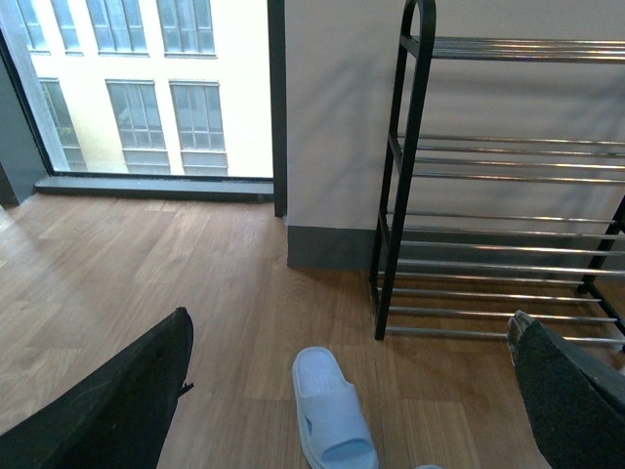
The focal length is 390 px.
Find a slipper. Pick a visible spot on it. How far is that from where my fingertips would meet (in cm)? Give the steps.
Where the fingertips would meet: at (346, 321), depth ≈ 10.2 cm
Slipper: at (335, 435), depth ≈ 53.6 cm
Ahead = object depth - fingertip depth = 53.6 - 10.2 = 43.4 cm
Right of the fingertips ≈ 2.3 cm
Down from the fingertips ≈ 25.0 cm
Straight-line distance = √(ahead² + right² + down²) = √(43.4² + 2.3² + 25.0²) = 50.1 cm
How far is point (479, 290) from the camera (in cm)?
85.6
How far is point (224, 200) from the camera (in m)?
1.270
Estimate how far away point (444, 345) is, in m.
0.739
